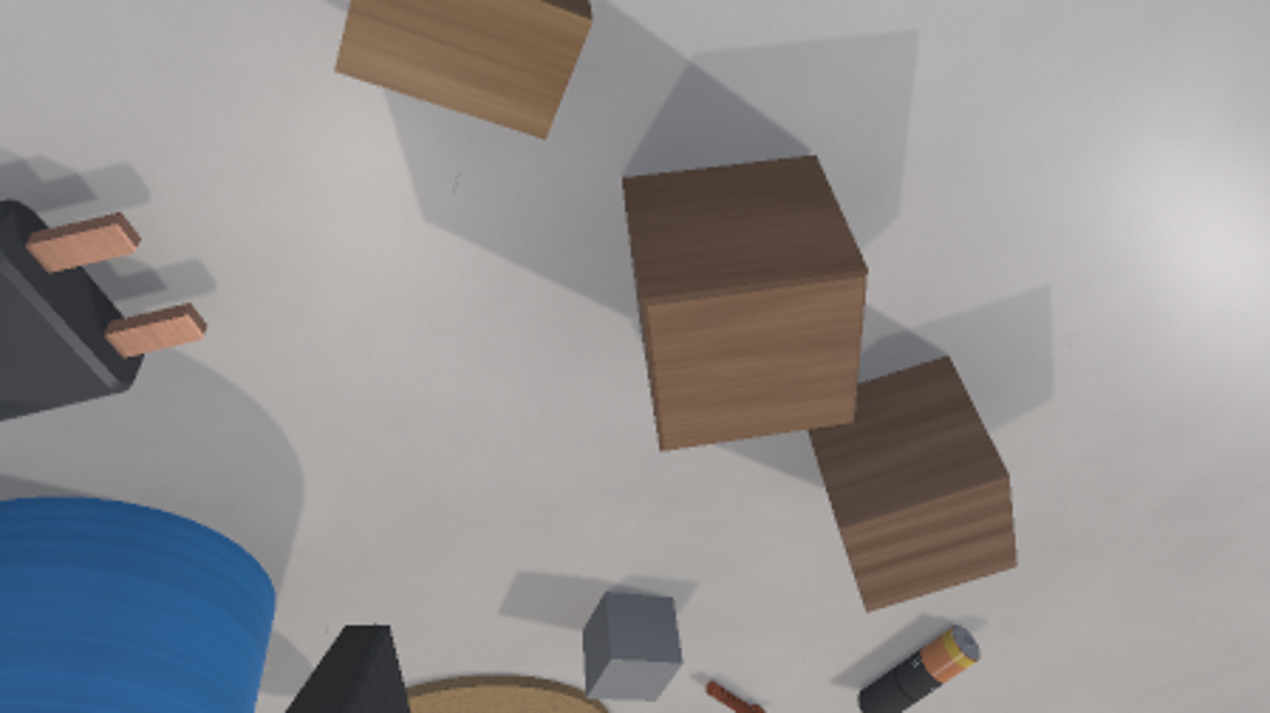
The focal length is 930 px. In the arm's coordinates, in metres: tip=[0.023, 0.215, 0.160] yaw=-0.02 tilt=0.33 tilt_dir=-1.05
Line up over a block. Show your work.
Block: at (745, 301)
Going straight down, the gripper lands at: (708, 157)
Offset right in the picture ≈ 0.000 m
Offset up in the picture ≈ -0.004 m
Picture right, in the arm's axes = (cos(yaw), sin(yaw)) = (cos(-0.02), sin(-0.02)) = (1.000, -0.020)
Picture up, in the arm's axes = (-sin(yaw), cos(yaw)) = (0.020, 1.000)
Move = offset right * picture right + offset up * picture up = 0.000 * (1.000, -0.020) + (-0.004) * (0.020, 1.000) = (0.000, -0.004) m
Target = tip + move = (0.023, 0.215) + (0.000, -0.004) = (0.023, 0.211) m
Distance to move = sqrt(0.000^2 + (-0.004)^2) = 0.004 m
Lined up before the move (within 0.02 m)? 0.004 < 0.02, so yes
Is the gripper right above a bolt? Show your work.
Bolt: at (742, 705)
Going straight down, the gripper lands at: (708, 157)
Offset right in the picture ≈ 0.003 m
Offset up in the picture ≈ -0.228 m
Picture right, in the arm's axes = (cos(yaw), sin(yaw)) = (cos(-0.02), sin(-0.02)) = (1.000, -0.020)
Picture up, in the arm's axes = (-sin(yaw), cos(yaw)) = (0.020, 1.000)
Move = offset right * picture right + offset up * picture up = 0.003 * (1.000, -0.020) + (-0.228) * (0.020, 1.000) = (-0.002, -0.228) m
Target = tip + move = (0.023, 0.215) + (-0.002, -0.228) = (0.021, -0.013) m
Distance to move = sqrt((-0.002)^2 + (-0.228)^2) = 0.228 m
Lined up (within 0.02 m)? 0.228 >= 0.02, so no
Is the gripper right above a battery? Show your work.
Battery: at (917, 674)
Going straight down, the gripper lands at: (708, 157)
Offset right in the picture ≈ 0.065 m
Offset up in the picture ≈ -0.218 m
Picture right, in the arm's axes = (cos(yaw), sin(yaw)) = (cos(-0.02), sin(-0.02)) = (1.000, -0.020)
Picture up, in the arm's axes = (-sin(yaw), cos(yaw)) = (0.020, 1.000)
Move = offset right * picture right + offset up * picture up = 0.065 * (1.000, -0.020) + (-0.218) * (0.020, 1.000) = (0.061, -0.219) m
Target = tip + move = (0.023, 0.215) + (0.061, -0.219) = (0.084, -0.004) m
Distance to move = sqrt(0.061^2 + (-0.219)^2) = 0.227 m
Lined up (within 0.02 m)? 0.227 >= 0.02, so no
